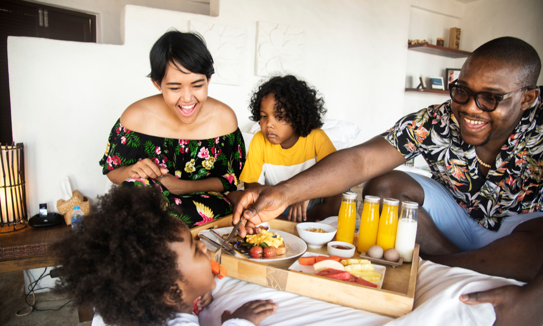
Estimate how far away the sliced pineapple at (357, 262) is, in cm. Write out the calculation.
Edge pixels: (340, 263), (368, 260)
Physical size parallel to the image plane ≈ 9.9 cm
Apparent size = sqrt((368 - 340)^2 + (263 - 260)^2) = 28 px
Focal length ≈ 330 px
Depth = focal length * physical size / apparent size = 330 * 9.9 / 28 = 116.7 cm
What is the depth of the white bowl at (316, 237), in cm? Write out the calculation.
Edge pixels: (296, 228), (336, 229)
Physical size parallel to the image plane ≈ 17.1 cm
Apparent size = sqrt((336 - 296)^2 + (229 - 228)^2) = 40 px
Depth = focal length * physical size / apparent size = 330 * 17.1 / 40 = 141.1 cm
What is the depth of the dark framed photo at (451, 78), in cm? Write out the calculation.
Edge pixels: (447, 68), (447, 89)
Physical size parallel to the image plane ≈ 34.2 cm
Apparent size = 89 - 68 = 21 px
Depth = focal length * physical size / apparent size = 330 * 34.2 / 21 = 537.4 cm
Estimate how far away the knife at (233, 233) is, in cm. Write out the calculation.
Edge pixels: (243, 218), (222, 246)
Physical size parallel to the image plane ≈ 13.4 cm
Apparent size = sqrt((243 - 222)^2 + (246 - 218)^2) = 35 px
Depth = focal length * physical size / apparent size = 330 * 13.4 / 35 = 126.3 cm
